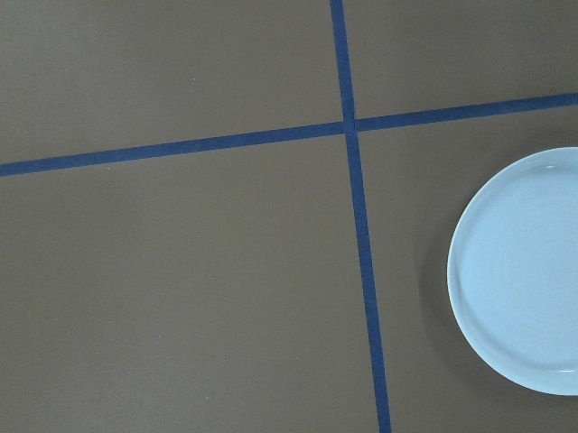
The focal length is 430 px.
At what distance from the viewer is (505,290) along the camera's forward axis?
13.25 inches

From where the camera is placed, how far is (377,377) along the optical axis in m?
0.35

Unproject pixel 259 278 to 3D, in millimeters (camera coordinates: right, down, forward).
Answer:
(-24, 45, 353)

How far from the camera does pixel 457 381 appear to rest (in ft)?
1.14

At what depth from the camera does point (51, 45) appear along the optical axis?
1.171 feet

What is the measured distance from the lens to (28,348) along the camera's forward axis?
36.6cm

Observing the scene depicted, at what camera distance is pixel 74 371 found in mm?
364

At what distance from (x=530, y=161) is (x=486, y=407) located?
0.20 m

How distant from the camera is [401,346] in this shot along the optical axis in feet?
1.14

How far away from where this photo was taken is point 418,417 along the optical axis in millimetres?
349

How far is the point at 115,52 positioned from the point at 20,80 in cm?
8.6

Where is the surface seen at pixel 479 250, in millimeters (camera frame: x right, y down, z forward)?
(151, 21, 337)

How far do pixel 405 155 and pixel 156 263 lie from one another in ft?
0.73

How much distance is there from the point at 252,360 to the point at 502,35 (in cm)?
33.2

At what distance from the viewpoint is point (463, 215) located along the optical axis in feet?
1.09

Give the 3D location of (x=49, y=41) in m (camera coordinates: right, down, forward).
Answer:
(-0.202, -0.155, 0.357)

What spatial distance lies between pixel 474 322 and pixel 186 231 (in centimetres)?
24.4

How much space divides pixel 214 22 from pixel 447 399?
36.4 cm
